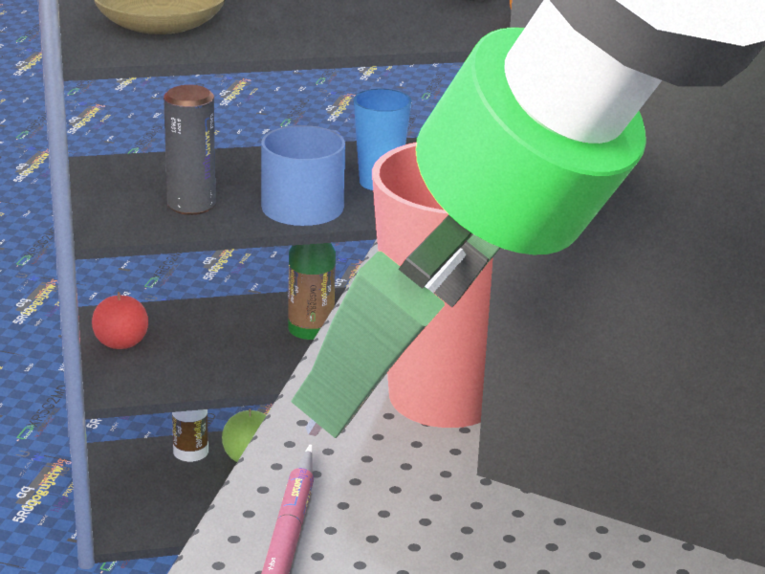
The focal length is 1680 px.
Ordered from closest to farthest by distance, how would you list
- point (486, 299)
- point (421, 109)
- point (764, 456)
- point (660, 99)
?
point (660, 99), point (764, 456), point (486, 299), point (421, 109)

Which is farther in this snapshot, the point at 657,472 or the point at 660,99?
the point at 657,472

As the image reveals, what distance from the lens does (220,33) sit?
68.94 inches

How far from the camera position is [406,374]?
0.749 meters

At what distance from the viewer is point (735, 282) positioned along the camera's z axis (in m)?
0.628

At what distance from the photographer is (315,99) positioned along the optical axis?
3.169 m

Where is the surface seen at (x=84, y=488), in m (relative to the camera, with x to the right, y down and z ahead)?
(-0.335, 0.227, 1.889)

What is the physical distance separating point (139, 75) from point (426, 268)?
1.214m

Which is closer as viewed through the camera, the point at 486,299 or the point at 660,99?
the point at 660,99

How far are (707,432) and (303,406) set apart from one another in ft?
0.596

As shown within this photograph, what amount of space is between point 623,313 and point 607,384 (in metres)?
0.034

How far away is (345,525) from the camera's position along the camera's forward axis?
69.1 cm

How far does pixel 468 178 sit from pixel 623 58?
7.3 cm

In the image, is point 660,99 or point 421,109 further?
point 421,109

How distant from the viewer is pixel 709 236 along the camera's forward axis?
624 millimetres

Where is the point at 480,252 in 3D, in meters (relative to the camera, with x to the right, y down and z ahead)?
(0.036, -0.013, 0.620)

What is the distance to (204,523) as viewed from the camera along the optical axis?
27.14 inches

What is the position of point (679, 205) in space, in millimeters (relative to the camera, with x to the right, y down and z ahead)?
(111, -30, 625)

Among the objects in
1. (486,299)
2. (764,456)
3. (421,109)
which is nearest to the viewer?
(764,456)

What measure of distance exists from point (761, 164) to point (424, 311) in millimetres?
169

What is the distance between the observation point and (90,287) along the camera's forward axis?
8.261 feet

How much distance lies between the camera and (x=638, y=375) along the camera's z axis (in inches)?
26.19

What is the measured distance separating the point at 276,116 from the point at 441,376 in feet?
7.852
